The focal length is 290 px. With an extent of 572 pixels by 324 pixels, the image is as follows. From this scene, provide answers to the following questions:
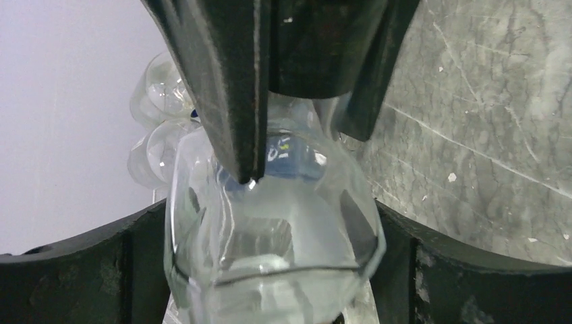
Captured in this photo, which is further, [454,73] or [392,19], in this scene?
[454,73]

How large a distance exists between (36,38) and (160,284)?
0.535m

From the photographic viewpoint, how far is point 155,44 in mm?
539

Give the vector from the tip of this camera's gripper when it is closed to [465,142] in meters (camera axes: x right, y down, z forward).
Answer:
(0.155, -0.035, 0.089)

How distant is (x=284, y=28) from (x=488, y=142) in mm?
234

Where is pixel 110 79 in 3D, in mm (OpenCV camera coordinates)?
(-309, -148, 509)

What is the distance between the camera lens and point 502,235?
214 mm

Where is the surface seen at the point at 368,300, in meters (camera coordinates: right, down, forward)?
(0.087, 0.143, 0.303)

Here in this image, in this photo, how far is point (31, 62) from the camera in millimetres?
449

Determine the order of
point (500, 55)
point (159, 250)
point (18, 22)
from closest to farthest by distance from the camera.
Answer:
point (159, 250), point (500, 55), point (18, 22)

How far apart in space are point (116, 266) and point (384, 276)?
0.295 ft

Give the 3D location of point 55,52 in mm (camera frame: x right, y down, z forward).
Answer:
(-369, -179, 462)

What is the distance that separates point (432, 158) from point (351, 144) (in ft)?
0.322

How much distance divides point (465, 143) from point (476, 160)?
0.017 m

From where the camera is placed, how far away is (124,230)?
91 millimetres

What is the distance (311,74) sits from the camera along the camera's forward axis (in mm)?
61

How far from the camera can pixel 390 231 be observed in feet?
0.337

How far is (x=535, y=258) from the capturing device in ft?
0.649

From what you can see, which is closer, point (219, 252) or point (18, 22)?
point (219, 252)

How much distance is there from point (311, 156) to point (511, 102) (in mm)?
213

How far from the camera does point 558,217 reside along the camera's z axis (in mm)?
190

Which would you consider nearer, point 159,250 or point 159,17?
point 159,17

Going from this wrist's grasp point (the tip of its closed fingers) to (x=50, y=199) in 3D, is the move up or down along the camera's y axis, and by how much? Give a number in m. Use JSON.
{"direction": "down", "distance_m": 0.043}

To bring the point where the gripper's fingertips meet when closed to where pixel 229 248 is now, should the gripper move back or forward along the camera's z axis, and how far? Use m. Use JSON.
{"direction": "back", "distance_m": 0.070}

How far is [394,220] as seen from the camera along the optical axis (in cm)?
10.4

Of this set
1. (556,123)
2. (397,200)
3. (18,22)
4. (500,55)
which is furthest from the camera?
(18,22)

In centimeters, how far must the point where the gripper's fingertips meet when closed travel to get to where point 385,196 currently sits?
18.3
